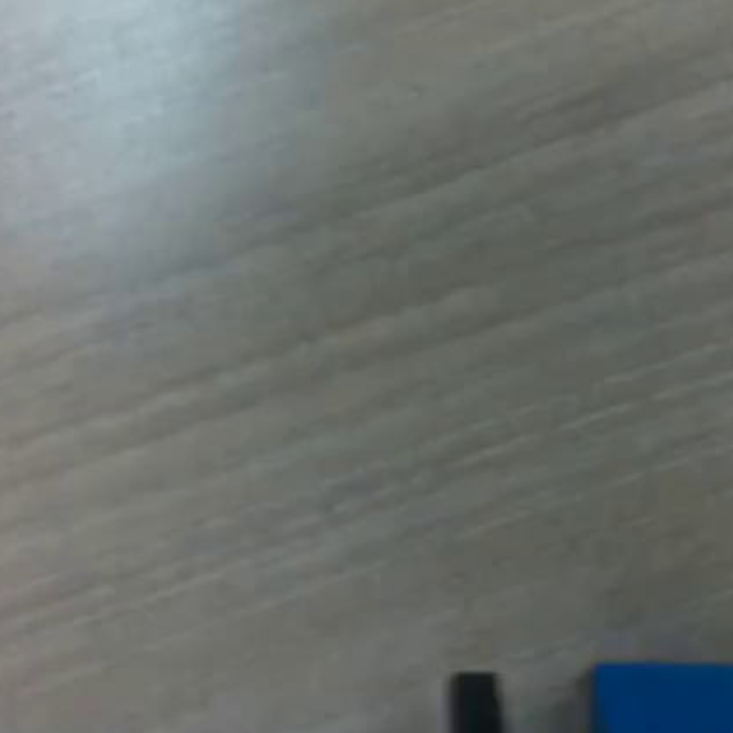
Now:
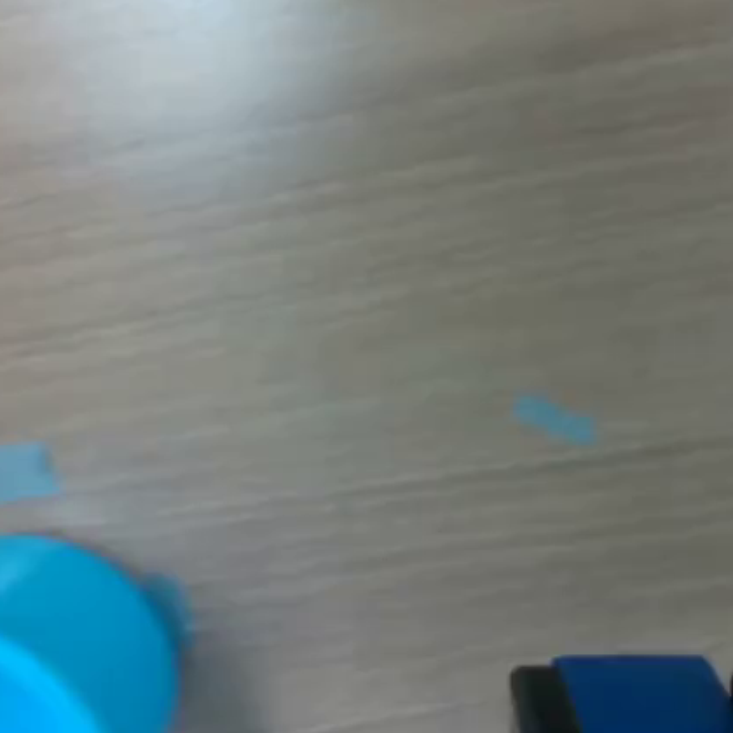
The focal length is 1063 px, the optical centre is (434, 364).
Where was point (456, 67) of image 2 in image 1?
[414, 153]
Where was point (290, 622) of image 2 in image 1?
out of view
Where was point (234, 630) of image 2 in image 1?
out of view
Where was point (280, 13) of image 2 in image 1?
[114, 110]
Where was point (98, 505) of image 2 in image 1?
out of view
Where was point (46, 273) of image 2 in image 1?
out of view
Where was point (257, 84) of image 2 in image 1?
[94, 229]
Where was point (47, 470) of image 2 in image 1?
out of view
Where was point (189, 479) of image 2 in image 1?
out of view
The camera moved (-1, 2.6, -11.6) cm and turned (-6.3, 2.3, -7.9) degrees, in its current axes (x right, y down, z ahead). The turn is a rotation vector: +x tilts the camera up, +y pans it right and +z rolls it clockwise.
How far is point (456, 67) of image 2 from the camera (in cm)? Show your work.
Match in image 1: (414, 153)
Lens distortion: small
Without the rotation = (414, 153) rotated by (6.3, -2.3, 7.9) degrees = (408, 25)
Disparity in x = 408 - 456 = -48 px
Pixels from centre = 408 - 434 = -26 px
Depth = (focal length × move right - pixels from centre × move ahead) / disparity = (1063 × (-1) - (-26) × (-11.6)) / (-48) = (-1063 - 301.6) / (-48) = -1364.6 / (-48) = 28.4 cm
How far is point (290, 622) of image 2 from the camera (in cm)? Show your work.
Match in image 1: out of view, so can't triangulate
Depth by eye ≈ 31.3 cm
